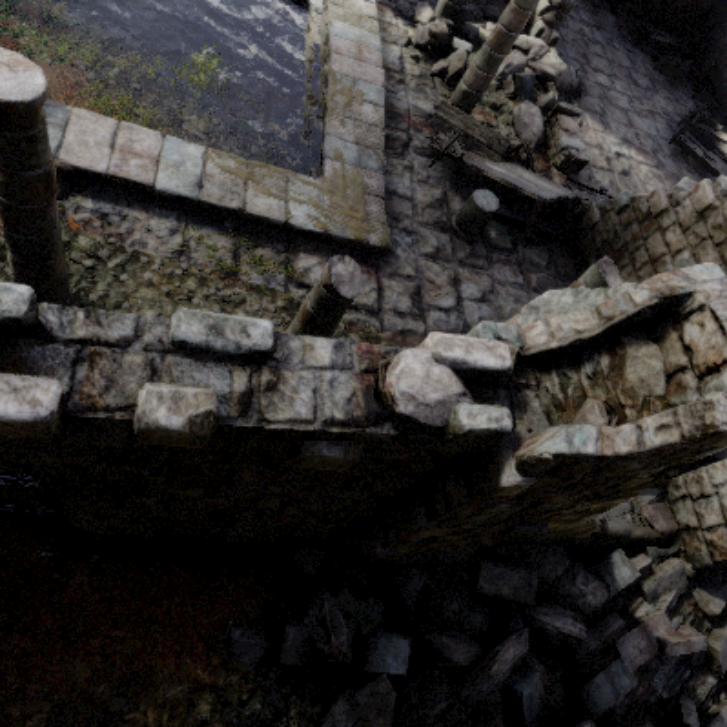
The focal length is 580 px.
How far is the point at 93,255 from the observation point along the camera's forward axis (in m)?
8.77

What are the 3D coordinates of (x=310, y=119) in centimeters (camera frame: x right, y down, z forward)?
(-108, -519, 1220)

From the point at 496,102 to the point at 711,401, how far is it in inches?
506

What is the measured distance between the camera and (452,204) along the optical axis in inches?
480

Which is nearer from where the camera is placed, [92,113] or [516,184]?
[92,113]

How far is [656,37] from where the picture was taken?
19867 millimetres

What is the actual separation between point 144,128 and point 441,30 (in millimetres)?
8152

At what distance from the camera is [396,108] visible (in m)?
12.9

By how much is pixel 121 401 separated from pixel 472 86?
1170 cm

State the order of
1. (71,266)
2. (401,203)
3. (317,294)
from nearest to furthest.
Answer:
(317,294), (71,266), (401,203)

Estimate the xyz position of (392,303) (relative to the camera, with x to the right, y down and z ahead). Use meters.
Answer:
(0.56, -1.11, 10.48)

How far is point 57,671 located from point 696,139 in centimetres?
2118

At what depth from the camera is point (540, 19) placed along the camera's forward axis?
1533 centimetres

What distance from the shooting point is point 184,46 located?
1186cm

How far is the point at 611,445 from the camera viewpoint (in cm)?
384

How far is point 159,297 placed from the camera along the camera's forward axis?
8836 millimetres

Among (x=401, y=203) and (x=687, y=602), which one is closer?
(x=687, y=602)

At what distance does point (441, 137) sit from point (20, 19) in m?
7.92

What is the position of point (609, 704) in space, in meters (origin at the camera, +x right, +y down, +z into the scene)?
(3.30, 4.51, 7.77)

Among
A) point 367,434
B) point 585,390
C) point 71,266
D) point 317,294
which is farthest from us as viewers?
point 71,266

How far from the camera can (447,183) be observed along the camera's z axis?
489 inches

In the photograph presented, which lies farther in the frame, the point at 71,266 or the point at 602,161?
the point at 602,161

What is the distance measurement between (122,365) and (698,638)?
334 inches
